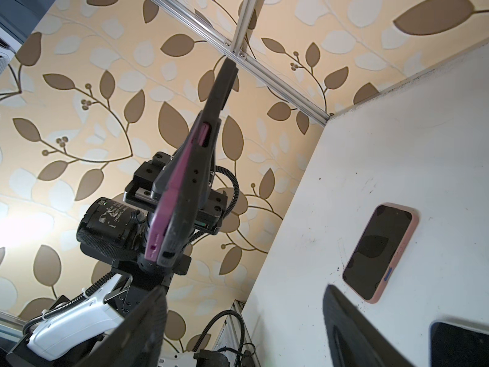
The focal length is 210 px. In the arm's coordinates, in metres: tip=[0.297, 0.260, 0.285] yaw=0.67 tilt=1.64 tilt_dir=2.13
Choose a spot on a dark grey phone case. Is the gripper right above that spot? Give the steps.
Dark grey phone case: pixel (195, 191)
Where the gripper would land: below the picture
Offset right in the picture ~ 0.023 m
Offset up in the picture ~ 0.019 m
Picture right, in the arm's axes = (cos(yaw), sin(yaw)) = (cos(0.67), sin(0.67)) = (0.784, 0.621)
Picture up, in the arm's axes = (-sin(yaw), cos(yaw)) = (-0.621, 0.784)
Move = offset right * picture right + offset up * picture up = 0.023 * (0.784, 0.621) + 0.019 * (-0.621, 0.784) = (0.006, 0.029) m
Goal = tip + move = (0.297, 0.260) + (0.006, 0.029) = (0.303, 0.289) m
Length of the move = sqrt(0.006**2 + 0.029**2) = 0.030 m
Lined up (within 0.02 m)? 0.030 >= 0.02, so no
